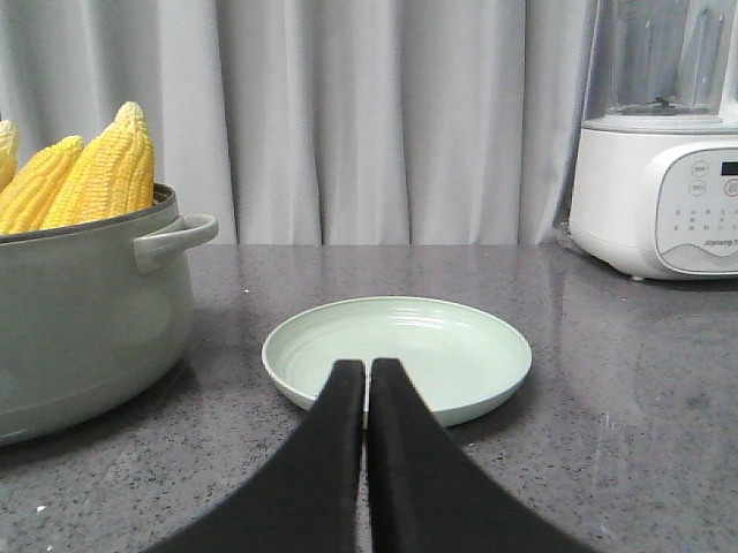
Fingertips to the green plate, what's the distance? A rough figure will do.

14 inches

